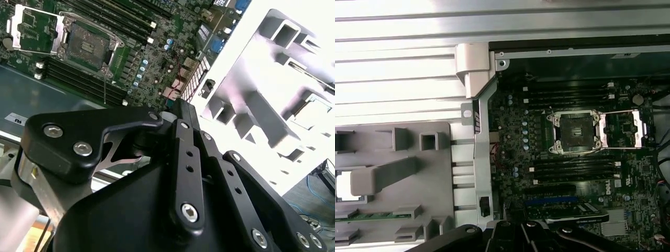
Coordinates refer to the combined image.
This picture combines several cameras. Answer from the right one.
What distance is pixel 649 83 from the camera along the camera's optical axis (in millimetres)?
372

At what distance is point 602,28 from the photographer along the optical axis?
391mm

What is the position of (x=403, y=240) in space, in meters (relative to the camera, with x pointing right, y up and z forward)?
(-0.164, -0.188, 0.344)

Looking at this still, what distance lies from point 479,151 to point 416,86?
236mm

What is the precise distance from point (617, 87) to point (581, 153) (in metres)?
0.134

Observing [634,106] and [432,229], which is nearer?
[432,229]

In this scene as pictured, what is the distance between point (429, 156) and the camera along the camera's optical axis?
0.373 metres

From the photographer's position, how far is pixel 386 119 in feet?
1.238

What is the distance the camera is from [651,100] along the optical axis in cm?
37.1

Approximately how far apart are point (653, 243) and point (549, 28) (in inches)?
16.92

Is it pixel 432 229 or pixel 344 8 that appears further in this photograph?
pixel 344 8

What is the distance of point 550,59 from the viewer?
231mm

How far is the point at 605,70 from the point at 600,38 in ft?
0.343

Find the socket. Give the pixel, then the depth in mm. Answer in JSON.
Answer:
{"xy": [575, 134], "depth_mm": 362}

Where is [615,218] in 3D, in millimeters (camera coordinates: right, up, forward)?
(197, -155, 355)

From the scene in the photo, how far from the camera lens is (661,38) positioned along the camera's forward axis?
218 mm

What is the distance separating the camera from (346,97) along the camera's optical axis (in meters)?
0.378
